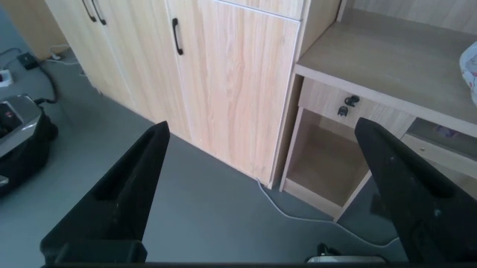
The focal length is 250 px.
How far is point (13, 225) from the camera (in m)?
1.046
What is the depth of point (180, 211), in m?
1.033
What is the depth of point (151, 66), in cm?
96.5
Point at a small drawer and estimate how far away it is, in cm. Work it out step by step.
Position in the image: (322, 97)
Edge pixels: (302, 92), (406, 130)
Span in the image = √((406 − 302)² + (130 − 92)²) = 111 px
Physical span ≈ 25.8 cm
Distance = focal length × physical span / span in the image = 250 × 25.8 / 111 = 58.1 cm
